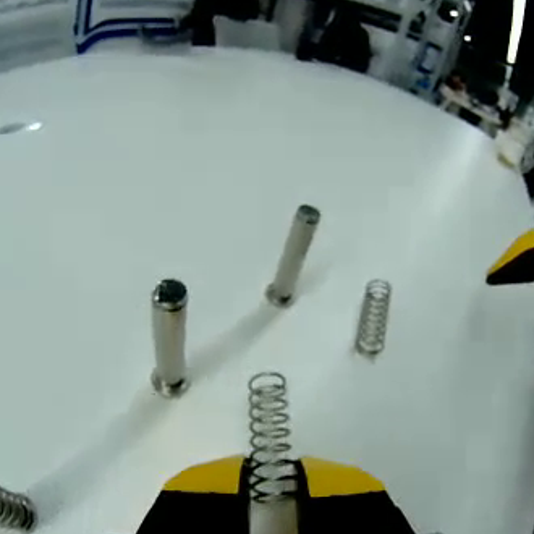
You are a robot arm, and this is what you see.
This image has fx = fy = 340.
**Question:** Of the small spring located at [271, 471] and the bare metal pin located at [308, 217], which one is farther from the camera?
**Answer:** bare metal pin

**Question:** Hey, how wide's the small spring located at [271, 471]? [inches] Digits only.
**Answer:** 0.6

